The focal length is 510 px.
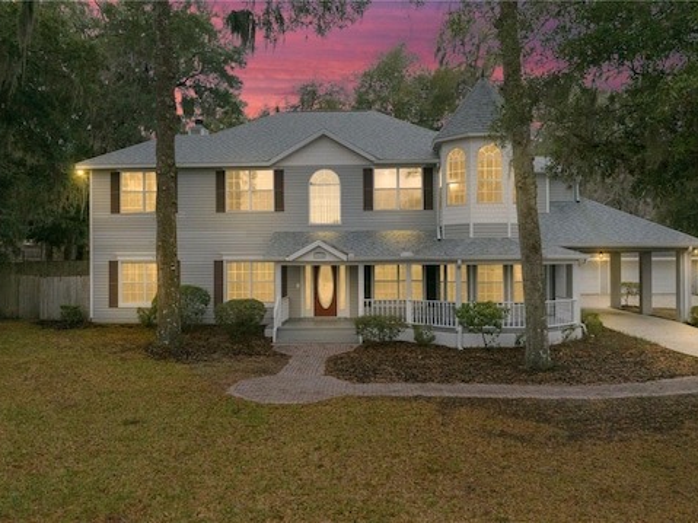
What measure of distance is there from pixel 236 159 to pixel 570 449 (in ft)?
44.4

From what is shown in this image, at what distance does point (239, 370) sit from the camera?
11074mm

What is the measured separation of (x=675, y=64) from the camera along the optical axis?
6.86m

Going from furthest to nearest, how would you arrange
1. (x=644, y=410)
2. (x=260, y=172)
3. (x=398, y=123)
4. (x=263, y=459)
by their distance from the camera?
1. (x=398, y=123)
2. (x=260, y=172)
3. (x=644, y=410)
4. (x=263, y=459)

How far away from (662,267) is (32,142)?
101ft

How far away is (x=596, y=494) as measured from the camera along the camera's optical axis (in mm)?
5129

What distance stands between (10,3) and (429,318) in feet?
53.3

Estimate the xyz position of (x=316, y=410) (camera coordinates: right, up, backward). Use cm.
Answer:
(-51, -233, -806)

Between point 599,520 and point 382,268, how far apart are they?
12.0 meters

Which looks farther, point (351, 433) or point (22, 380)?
point (22, 380)

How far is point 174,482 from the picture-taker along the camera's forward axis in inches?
210

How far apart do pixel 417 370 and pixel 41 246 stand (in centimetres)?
3009

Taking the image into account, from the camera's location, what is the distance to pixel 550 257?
46.0 ft

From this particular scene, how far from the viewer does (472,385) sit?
988cm

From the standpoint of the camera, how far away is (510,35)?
924 centimetres

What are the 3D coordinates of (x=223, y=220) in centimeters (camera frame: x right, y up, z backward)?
(-419, 136, -1710)

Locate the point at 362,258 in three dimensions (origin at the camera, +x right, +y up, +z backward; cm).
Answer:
(37, 8, -1493)

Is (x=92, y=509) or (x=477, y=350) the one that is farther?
(x=477, y=350)

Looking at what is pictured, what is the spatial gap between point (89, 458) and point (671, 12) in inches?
346

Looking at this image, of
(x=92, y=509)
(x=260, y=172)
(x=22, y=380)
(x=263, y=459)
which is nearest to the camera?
(x=92, y=509)

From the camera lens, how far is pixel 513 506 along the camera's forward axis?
16.0 ft

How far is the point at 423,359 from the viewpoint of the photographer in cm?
1228

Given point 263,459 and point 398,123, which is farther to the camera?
point 398,123
